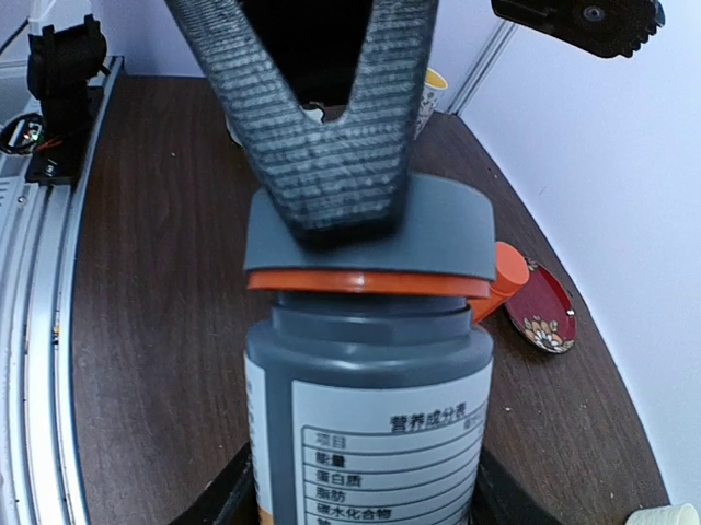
**Question:** Tell me: pixel (x=239, y=359) or pixel (x=513, y=235), which is nearer the camera?
**Answer:** pixel (x=239, y=359)

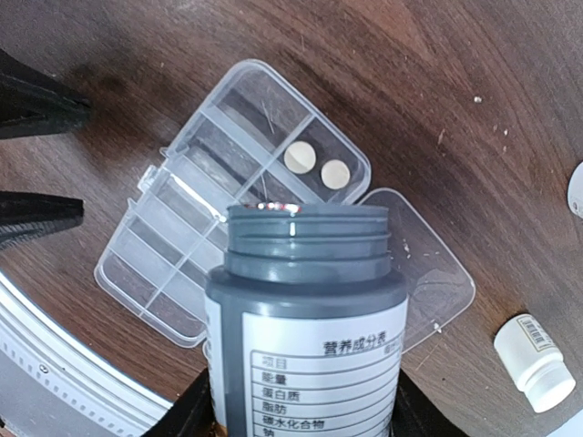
**Question:** Tell me: pixel (x=132, y=29) or pixel (x=455, y=253), which is nearer the camera?
**Answer:** pixel (x=132, y=29)

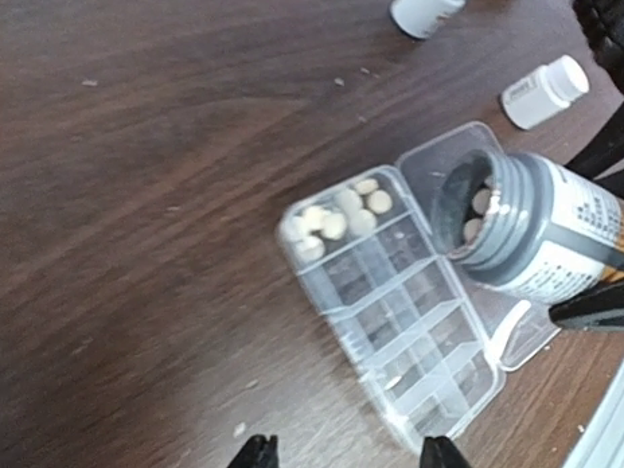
**Question:** Tell me: pixel (x=283, y=429) or pixel (x=487, y=261), which is nearer the camera?
**Answer:** pixel (x=487, y=261)

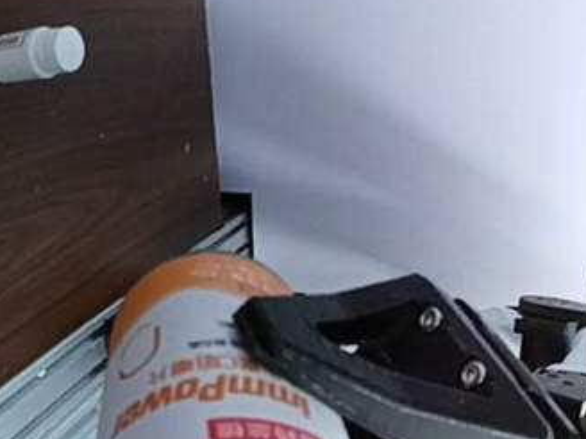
**Question:** Tell me: pixel (x=288, y=113) or pixel (x=569, y=65), which is nearer the camera?
**Answer:** pixel (x=569, y=65)

